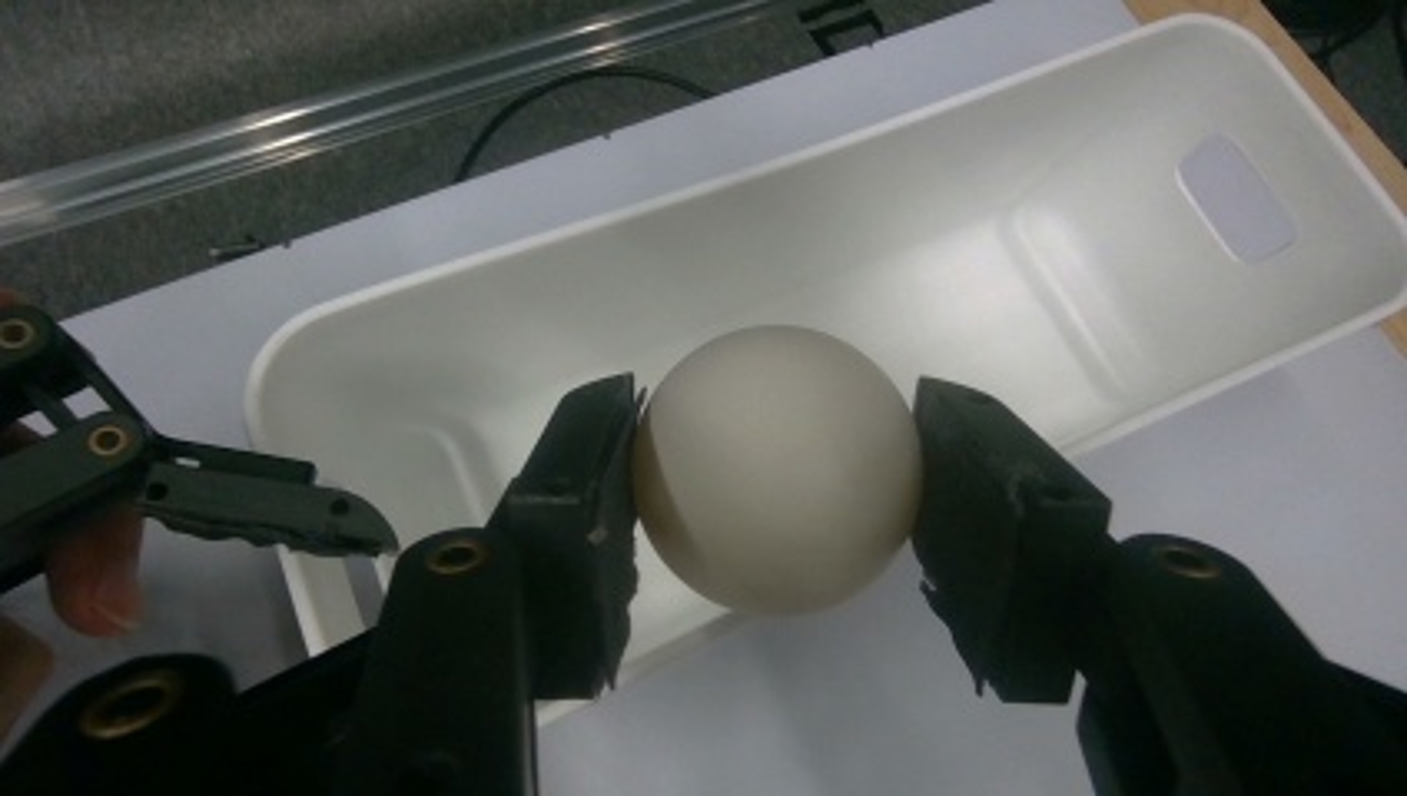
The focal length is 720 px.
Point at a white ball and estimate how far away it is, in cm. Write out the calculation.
Pixel: (774, 465)
Opposite edges: (776, 326), (776, 615)
Apparent size = 615 - 326 = 289 px
Physical size ≈ 3.7 cm
Depth = focal length × physical size / apparent size = 720 × 3.7 / 289 = 9.2 cm
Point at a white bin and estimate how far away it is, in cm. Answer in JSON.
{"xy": [1060, 150], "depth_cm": 24.7}
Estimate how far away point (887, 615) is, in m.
0.239
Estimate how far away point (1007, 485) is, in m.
0.074
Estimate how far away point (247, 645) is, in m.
0.224
